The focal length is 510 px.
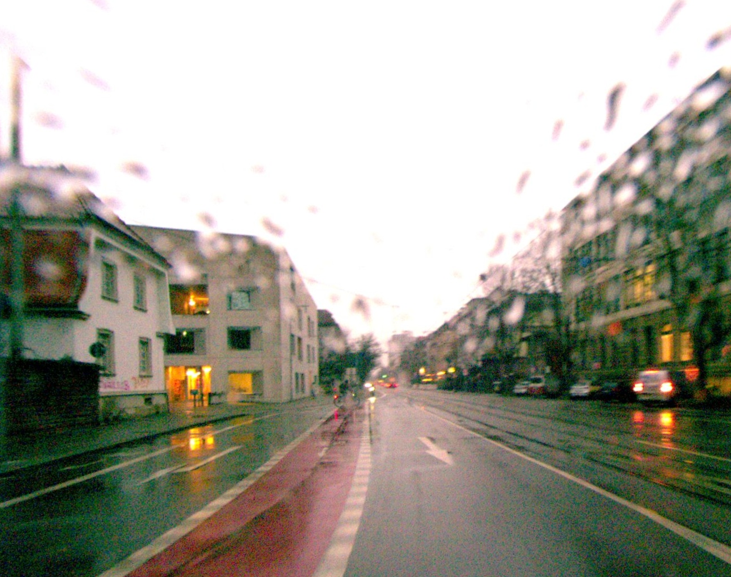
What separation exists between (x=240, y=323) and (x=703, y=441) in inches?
1512

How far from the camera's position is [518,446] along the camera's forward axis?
11130mm

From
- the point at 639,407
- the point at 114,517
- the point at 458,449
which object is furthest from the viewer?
the point at 639,407

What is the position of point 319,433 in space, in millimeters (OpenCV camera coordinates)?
(-1490, 4916, 17391)

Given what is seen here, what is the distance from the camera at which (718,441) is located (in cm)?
1074

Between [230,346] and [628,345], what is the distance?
32659 mm

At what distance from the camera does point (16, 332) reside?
744 inches

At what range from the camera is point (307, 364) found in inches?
2314

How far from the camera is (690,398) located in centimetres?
2377

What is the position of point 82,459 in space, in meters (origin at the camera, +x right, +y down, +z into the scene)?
(-6.78, 4.27, 13.48)

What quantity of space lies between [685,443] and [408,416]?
13968mm

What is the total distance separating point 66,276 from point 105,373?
4302mm

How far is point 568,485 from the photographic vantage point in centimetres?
689

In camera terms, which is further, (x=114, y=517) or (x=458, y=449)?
(x=458, y=449)

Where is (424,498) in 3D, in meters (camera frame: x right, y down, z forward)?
(0.84, 2.99, 6.94)

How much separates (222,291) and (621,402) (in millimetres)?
32097

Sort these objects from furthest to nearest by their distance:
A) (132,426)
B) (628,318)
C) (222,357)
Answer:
(222,357), (628,318), (132,426)

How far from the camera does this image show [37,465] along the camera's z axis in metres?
12.4

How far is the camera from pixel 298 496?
25.3 ft

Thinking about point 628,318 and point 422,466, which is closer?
point 422,466

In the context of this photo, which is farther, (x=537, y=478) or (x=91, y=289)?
(x=91, y=289)

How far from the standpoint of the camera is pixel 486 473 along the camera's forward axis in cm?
841

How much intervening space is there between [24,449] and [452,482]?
12696 millimetres
